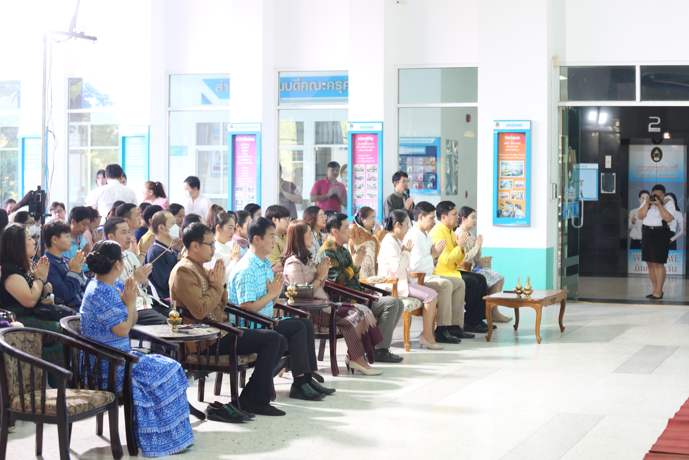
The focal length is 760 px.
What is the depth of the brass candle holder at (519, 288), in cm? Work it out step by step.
Edge pixels: (519, 277), (518, 298)
Physical size ≈ 20.9 cm
Size in pixels = √((519 − 518)² + (298 − 277)²) = 21 px
Distance = focal length × physical size ÷ size in pixels = 760 × 20.9 ÷ 21 = 756.4 cm
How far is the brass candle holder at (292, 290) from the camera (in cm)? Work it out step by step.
Edge pixels: (292, 278), (291, 305)
Physical size ≈ 20.5 cm
Size in pixels = √((292 − 291)² + (305 − 278)²) = 27 px
Distance = focal length × physical size ÷ size in pixels = 760 × 20.5 ÷ 27 = 577.0 cm
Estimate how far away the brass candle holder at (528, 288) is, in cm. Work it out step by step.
Edge pixels: (528, 276), (528, 298)
Physical size ≈ 22.2 cm
Size in pixels = 298 − 276 = 22 px
Distance = focal length × physical size ÷ size in pixels = 760 × 22.2 ÷ 22 = 766.9 cm
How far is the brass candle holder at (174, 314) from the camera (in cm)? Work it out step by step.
Edge pixels: (173, 300), (176, 332)
Physical size ≈ 18.3 cm
Size in pixels = √((176 − 173)² + (332 − 300)²) = 32 px
Distance = focal length × physical size ÷ size in pixels = 760 × 18.3 ÷ 32 = 434.6 cm
